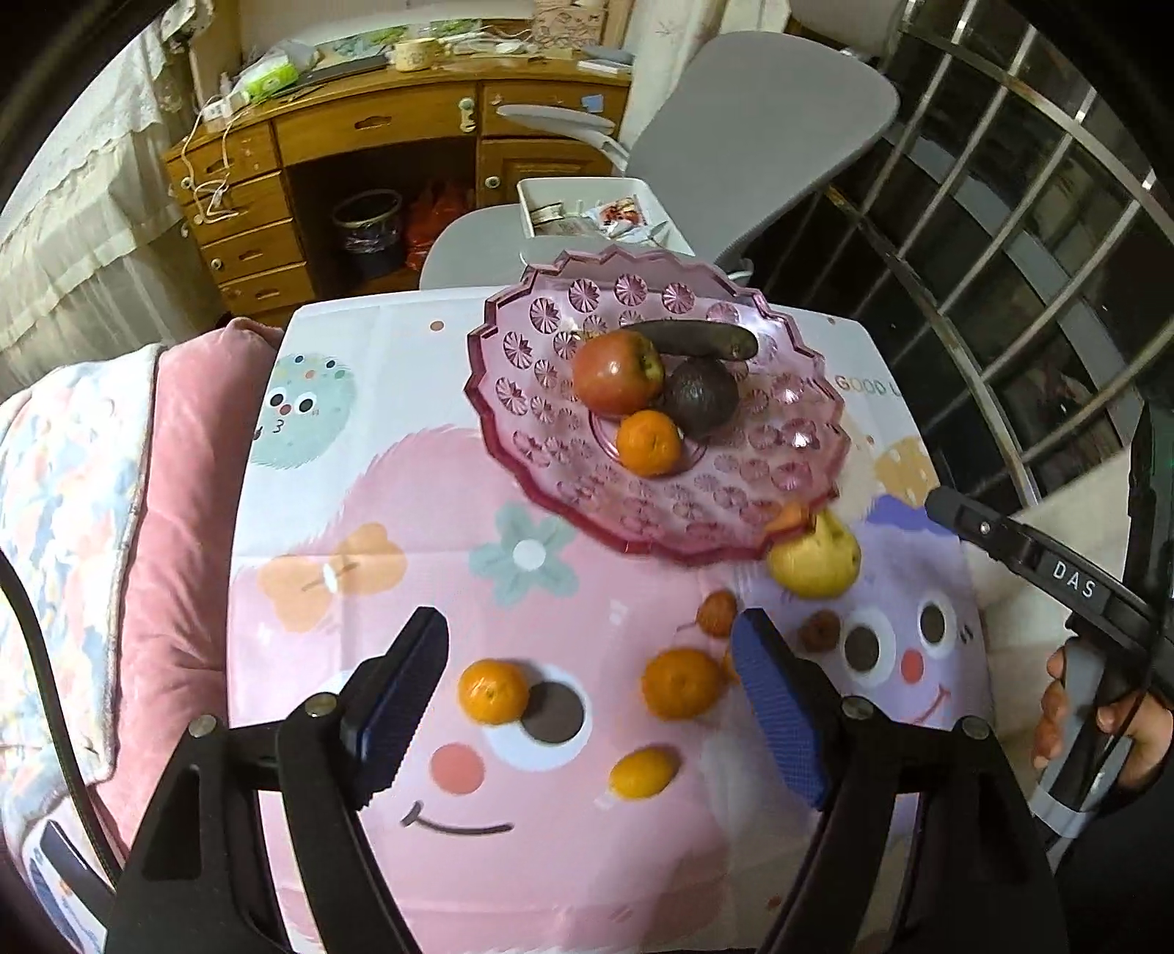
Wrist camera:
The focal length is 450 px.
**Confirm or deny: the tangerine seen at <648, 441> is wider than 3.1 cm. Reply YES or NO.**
YES.

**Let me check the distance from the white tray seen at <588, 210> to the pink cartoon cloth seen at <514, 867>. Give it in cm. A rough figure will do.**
Straight line: 95 cm.

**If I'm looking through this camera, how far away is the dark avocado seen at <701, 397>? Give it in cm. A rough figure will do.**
Around 30 cm.

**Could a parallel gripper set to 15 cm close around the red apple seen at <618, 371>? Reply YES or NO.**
YES.

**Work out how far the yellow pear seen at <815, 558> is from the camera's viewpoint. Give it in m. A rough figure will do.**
Somewhere near 0.26 m.

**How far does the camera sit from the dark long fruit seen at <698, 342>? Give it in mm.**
The dark long fruit seen at <698, 342> sits about 307 mm away.

